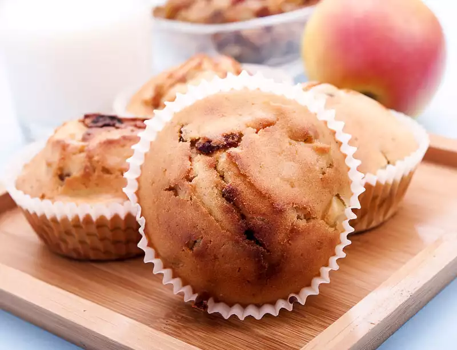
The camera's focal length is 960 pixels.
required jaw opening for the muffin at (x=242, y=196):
0.066m
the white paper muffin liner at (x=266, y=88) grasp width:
0.072m
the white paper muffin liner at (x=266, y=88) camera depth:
0.289m
